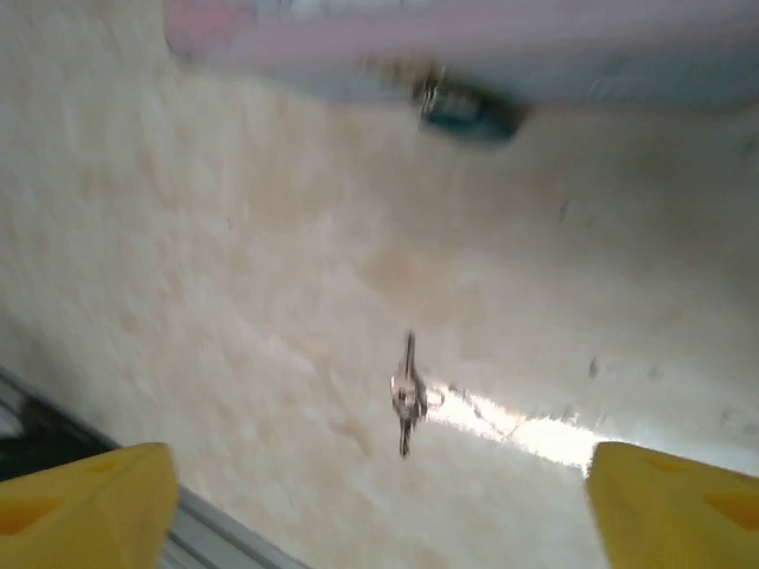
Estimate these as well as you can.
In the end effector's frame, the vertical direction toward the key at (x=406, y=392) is down.
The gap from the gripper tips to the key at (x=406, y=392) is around 0.108m.
